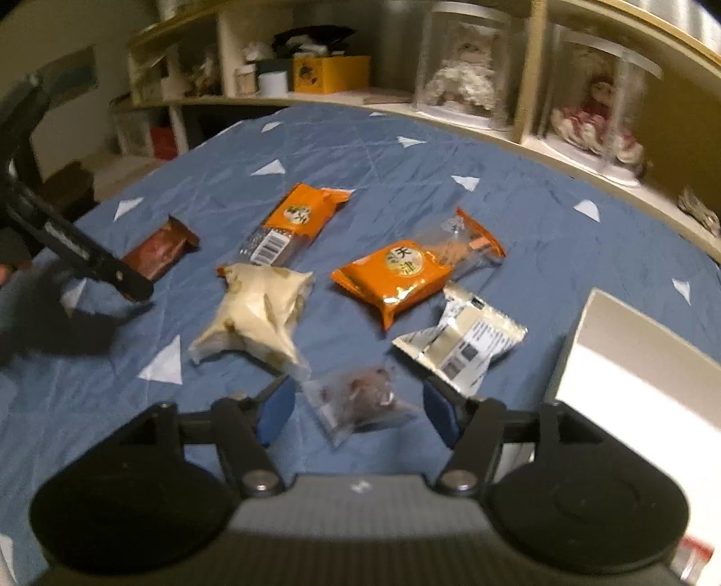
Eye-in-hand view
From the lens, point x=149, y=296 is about 0.210m away.
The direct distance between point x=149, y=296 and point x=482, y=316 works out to 0.235m.
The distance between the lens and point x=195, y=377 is 0.202m.
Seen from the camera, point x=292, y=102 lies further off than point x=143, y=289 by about 0.406m.
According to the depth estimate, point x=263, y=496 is 0.052m from the camera.
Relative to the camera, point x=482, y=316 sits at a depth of 0.213m.
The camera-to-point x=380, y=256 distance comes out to 0.241m.
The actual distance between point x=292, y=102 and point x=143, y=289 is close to 0.584m.
